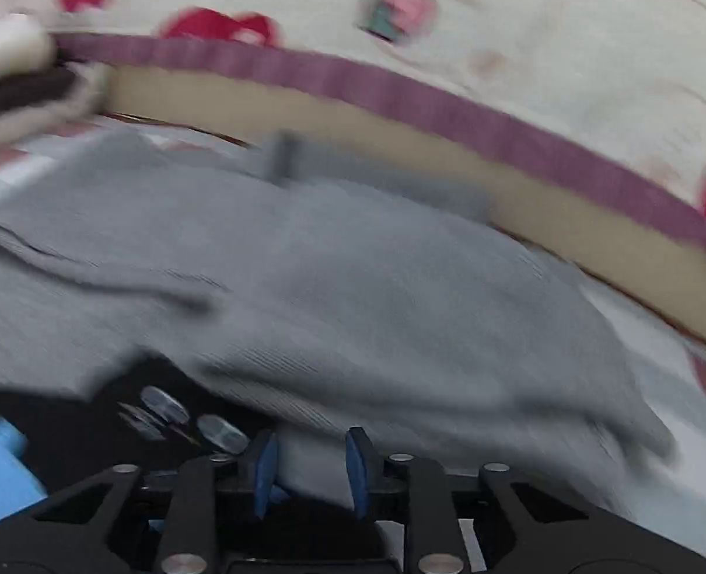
deeper object, pixel (6, 308) vs pixel (619, 240): pixel (619, 240)
pixel (638, 220) → pixel (6, 308) length: 0.540 m
Distance (pixel (272, 87), pixel (619, 240)): 0.443 m
pixel (635, 200) depth value: 0.365 m
pixel (231, 235) camera range: 0.294 m
more distant: pixel (390, 184) or pixel (272, 87): pixel (272, 87)
pixel (638, 220) range from camera: 0.371 m
